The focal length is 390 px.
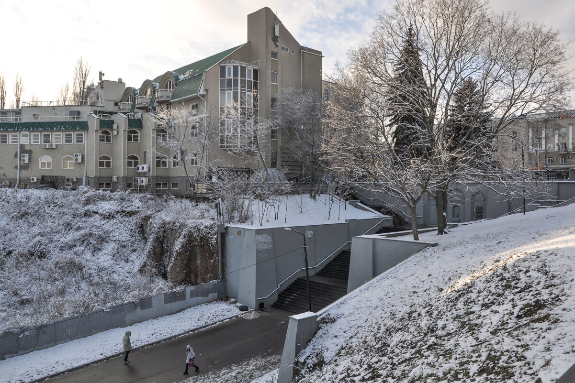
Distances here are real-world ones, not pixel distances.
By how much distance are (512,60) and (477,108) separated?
8.44 feet

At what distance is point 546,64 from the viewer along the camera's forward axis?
54.5 ft

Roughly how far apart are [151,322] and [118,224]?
13.4m

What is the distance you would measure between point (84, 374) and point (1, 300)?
11.3 metres

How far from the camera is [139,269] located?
27.8 meters

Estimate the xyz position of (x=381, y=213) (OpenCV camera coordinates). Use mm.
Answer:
(7904, 1886, 32906)

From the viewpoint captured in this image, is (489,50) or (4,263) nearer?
(489,50)

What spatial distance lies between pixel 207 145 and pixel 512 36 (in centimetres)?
2394

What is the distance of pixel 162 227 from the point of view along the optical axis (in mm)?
28484

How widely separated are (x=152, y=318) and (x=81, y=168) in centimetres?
2442

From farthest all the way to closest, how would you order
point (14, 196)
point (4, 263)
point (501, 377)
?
point (14, 196) > point (4, 263) > point (501, 377)

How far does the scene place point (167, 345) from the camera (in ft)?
60.5

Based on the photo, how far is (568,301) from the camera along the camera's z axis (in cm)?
788

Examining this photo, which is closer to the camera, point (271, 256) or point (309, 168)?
point (271, 256)

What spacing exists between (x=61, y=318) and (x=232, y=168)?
1795 cm

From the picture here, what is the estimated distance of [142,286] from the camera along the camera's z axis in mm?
23406

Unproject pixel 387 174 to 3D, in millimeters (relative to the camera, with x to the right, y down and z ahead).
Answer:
(4474, -753, 17641)

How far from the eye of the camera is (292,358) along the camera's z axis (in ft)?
40.7

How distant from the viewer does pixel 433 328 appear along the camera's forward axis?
387 inches

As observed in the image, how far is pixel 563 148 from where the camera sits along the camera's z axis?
51.8 meters

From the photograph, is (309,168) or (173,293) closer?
(173,293)

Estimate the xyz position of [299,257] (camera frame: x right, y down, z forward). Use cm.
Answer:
(81, 432, 2550)

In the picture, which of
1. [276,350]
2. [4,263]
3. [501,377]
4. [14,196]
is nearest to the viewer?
[501,377]
